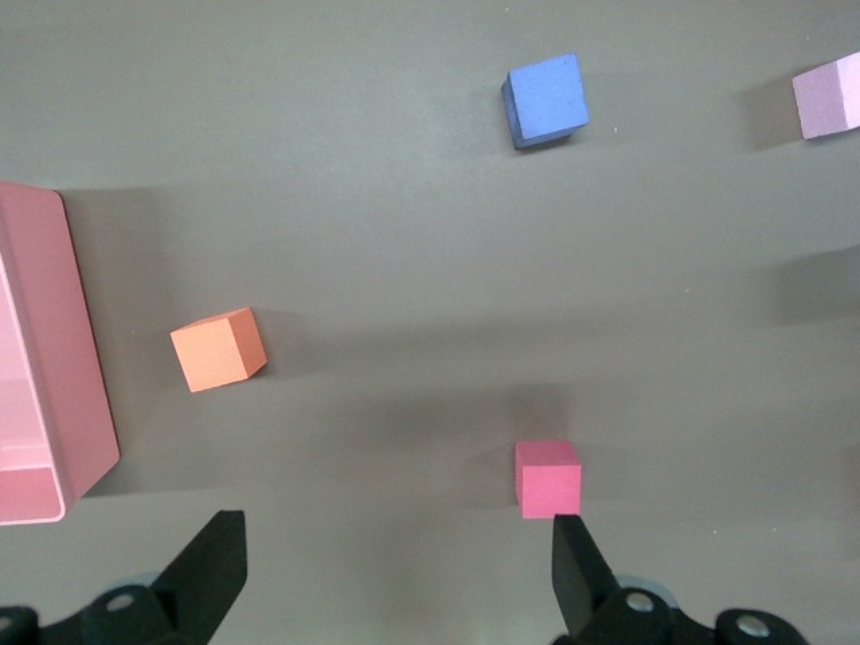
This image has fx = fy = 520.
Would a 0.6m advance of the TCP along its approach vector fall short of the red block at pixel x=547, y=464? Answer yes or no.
no
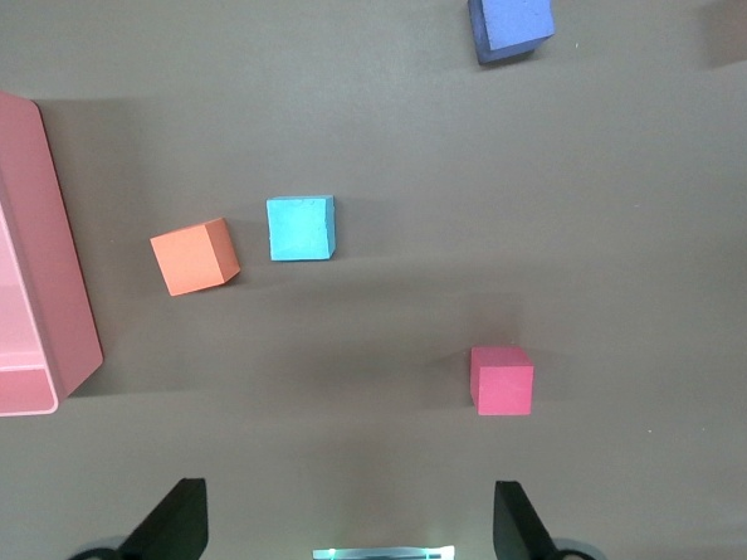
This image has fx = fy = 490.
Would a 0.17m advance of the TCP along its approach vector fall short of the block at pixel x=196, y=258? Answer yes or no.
yes
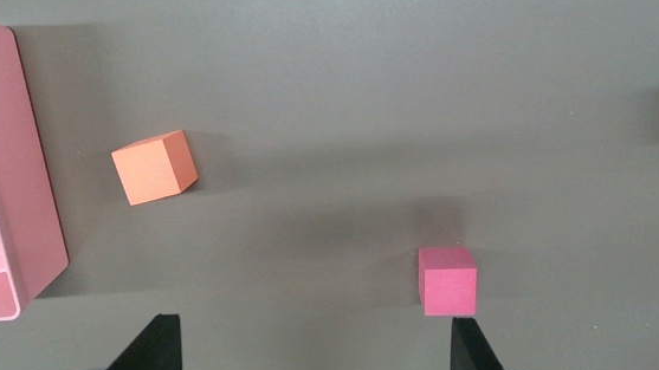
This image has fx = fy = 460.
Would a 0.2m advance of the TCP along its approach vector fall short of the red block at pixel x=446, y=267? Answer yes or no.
yes
